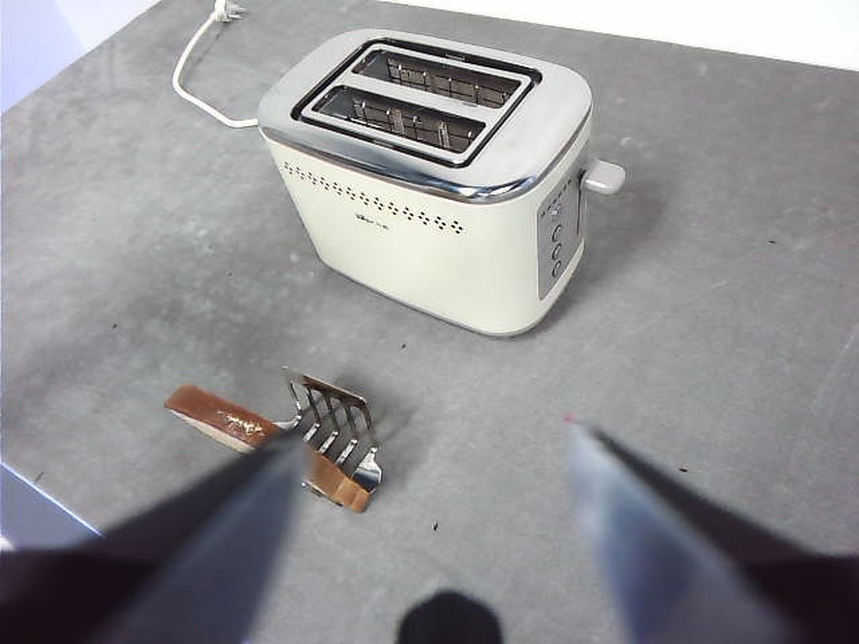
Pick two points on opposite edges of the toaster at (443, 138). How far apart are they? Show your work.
Actual size ≈ 22.2 cm
Endpoints: (373, 290), (486, 47)
Apparent size = sqrt((486 - 373)^2 + (290 - 47)^2) = 268 px
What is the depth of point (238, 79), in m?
0.83
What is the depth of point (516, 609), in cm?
40.3
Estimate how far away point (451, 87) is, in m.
0.47
